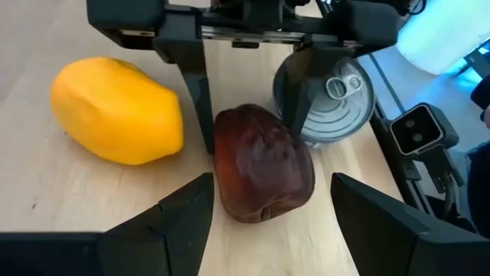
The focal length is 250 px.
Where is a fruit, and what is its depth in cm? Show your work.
Pixel: (116, 110)
Edges: (92, 151), (144, 73)
Size in the image = √((144 - 92)² + (151 - 73)²) = 94 px
Real size ≈ 6.0 cm
Depth = focal length × real size / size in the image = 250 × 6.0 / 94 = 16.0 cm
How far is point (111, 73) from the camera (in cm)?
14.7
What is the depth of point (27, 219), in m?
0.14
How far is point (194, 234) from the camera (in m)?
0.08
